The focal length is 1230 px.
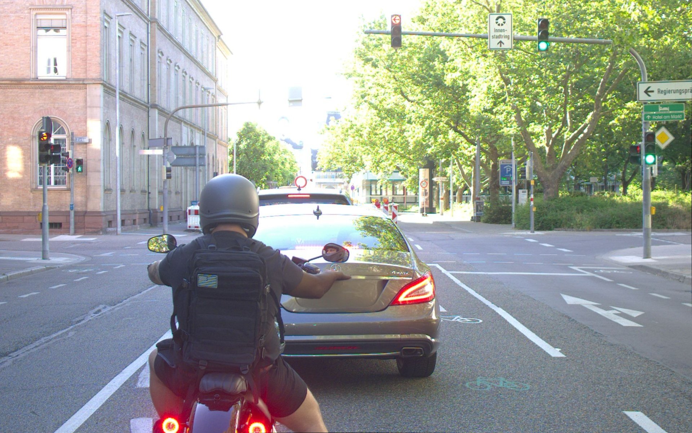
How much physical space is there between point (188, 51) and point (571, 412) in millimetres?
62174

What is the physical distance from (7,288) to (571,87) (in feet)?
124

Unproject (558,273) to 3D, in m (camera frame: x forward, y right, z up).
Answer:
(24.96, 4.33, -1.23)

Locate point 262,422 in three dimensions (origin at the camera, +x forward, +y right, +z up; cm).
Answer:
(487, -32, -82)

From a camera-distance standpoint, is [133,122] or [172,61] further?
[172,61]

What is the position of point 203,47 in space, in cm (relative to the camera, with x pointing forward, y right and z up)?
(7645, -865, 1011)

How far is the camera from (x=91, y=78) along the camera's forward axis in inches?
1897

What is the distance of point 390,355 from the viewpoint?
911cm

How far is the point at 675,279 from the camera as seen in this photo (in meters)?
24.3

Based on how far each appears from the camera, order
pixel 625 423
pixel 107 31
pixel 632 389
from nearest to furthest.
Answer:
pixel 625 423 → pixel 632 389 → pixel 107 31

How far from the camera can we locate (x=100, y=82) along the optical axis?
158 ft

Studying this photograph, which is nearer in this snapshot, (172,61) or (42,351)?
(42,351)

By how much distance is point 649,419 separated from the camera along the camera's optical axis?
28.2ft

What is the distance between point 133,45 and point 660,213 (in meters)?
23.5

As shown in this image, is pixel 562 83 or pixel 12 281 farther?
pixel 562 83

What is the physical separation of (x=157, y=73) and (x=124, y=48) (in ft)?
28.0

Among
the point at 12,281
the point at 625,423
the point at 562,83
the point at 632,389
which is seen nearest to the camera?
the point at 625,423

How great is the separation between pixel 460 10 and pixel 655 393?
44.0 meters

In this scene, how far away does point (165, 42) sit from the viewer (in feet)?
199

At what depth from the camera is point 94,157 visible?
48120 millimetres

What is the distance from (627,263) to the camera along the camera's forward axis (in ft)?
96.4

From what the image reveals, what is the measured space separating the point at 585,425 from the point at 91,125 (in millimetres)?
41880

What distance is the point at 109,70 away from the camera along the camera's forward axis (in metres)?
48.3
